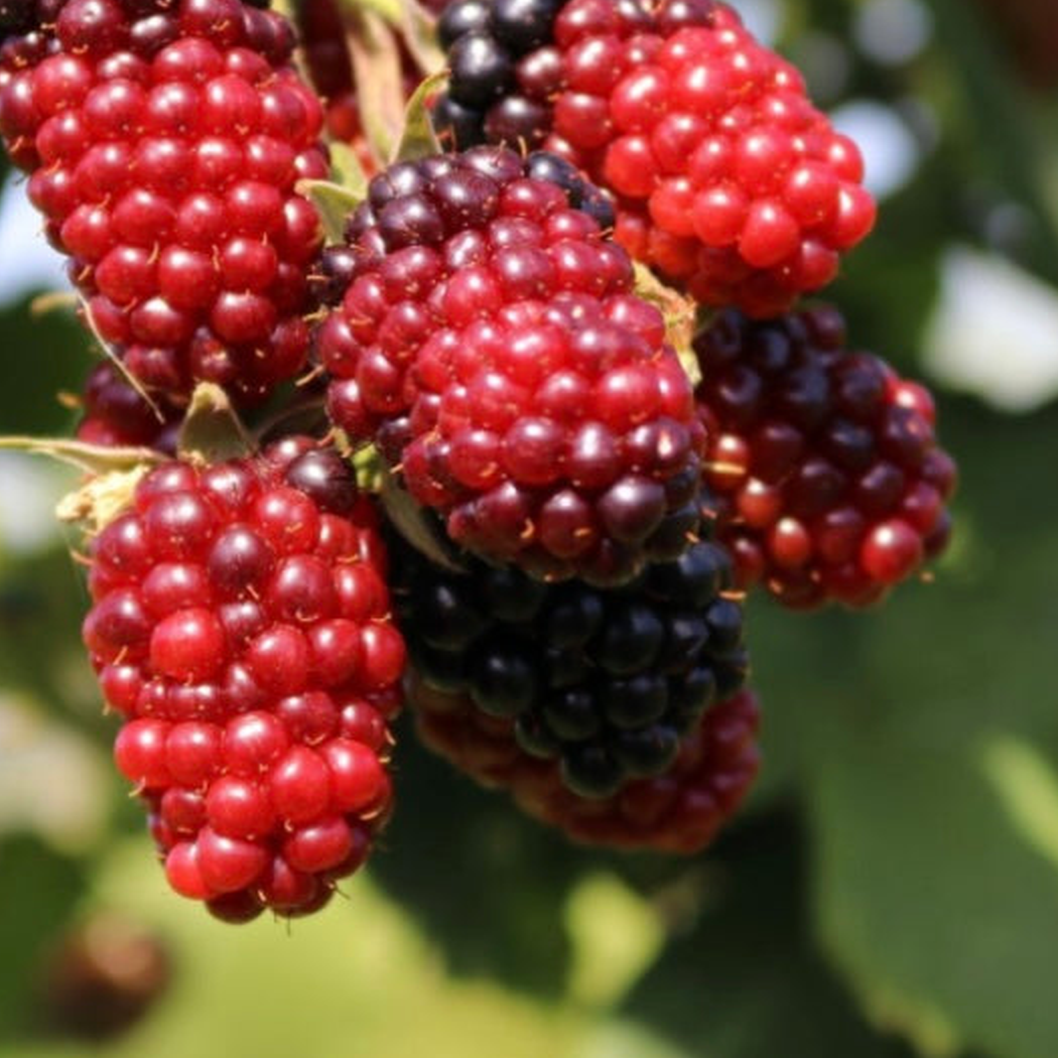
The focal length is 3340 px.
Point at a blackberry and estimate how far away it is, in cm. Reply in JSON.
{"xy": [250, 674], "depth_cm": 17.8}
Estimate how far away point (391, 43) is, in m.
0.198
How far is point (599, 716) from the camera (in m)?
0.184
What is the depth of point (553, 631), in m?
0.183
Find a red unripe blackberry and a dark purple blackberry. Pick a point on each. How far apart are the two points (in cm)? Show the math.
Red unripe blackberry: pixel (156, 134), depth ≈ 18.2 cm
Dark purple blackberry: pixel (581, 657), depth ≈ 18.4 cm
Gap across the image ≈ 3.7 cm
Depth gap = 18.4 - 18.2 = 0.2 cm
Distance = √(gap across the image² + depth gap²) = √(3.7² + 0.2²) = 3.7 cm
